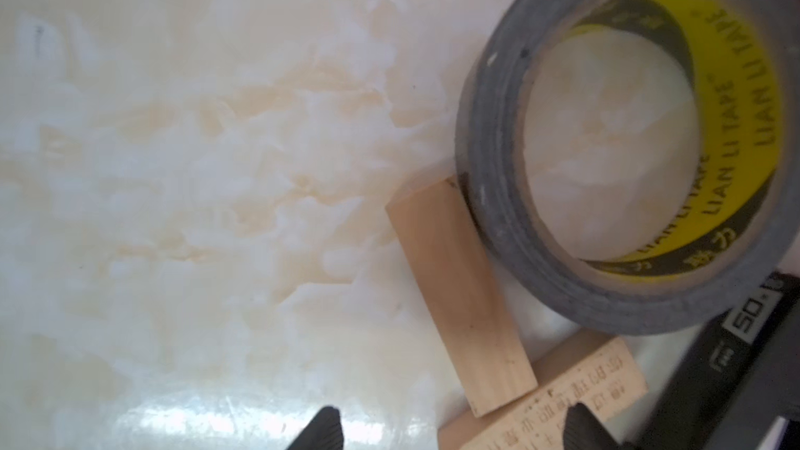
the plain block at pixel column 461, row 296 depth from viewpoint (centimetres) ... 11.7
the black stapler at pixel column 792, row 400 L/R of the jaws ... right
side offset from the fingertips to the grey tape roll at pixel column 631, row 301 (centimetres; count right as positive) ... 5.3
forward distance from the gripper tips along the gripper's axis to the grey tape roll at pixel column 631, row 301 (centimetres) ... 2.1
the plain block at pixel column 461, row 296 left-right offset relative to the gripper (centimetres; use signs: + is right) ... 0.4
L/R of the printed block at pixel column 541, row 416 w.r.t. gripper ... right
